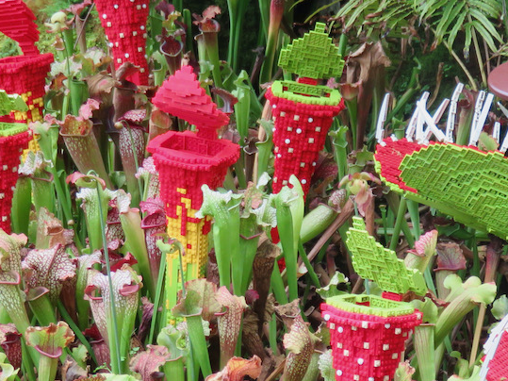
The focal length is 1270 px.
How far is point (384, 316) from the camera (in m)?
1.815
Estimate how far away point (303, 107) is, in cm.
246.9
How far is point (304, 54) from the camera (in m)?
2.667
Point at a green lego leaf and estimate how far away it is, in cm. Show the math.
Position in the image: (381, 263)
Edges: (347, 233), (423, 294)
Size in the image = √((423 - 347)² + (294 - 233)²) = 97 px
Actual size ≈ 15.0 cm
Depth = focal length × actual size / size in the image = 1270 × 15.0 / 97 = 196.4 cm
